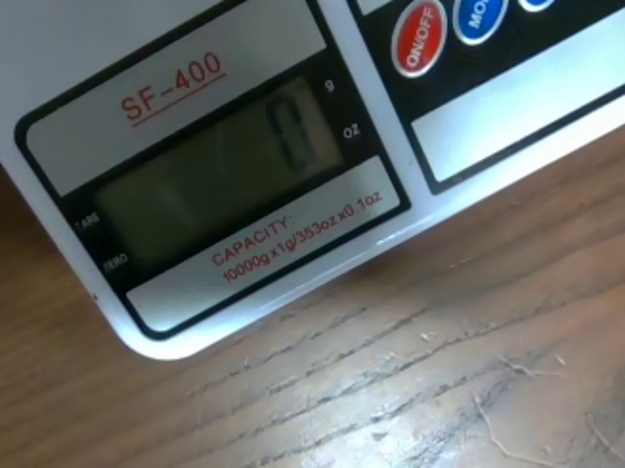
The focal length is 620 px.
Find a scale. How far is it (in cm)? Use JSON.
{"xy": [243, 127], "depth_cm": 13.2}
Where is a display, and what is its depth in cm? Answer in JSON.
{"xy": [188, 197], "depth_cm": 13.6}
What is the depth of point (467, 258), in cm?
16.0
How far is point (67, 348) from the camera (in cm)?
16.2
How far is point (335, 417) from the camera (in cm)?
16.9
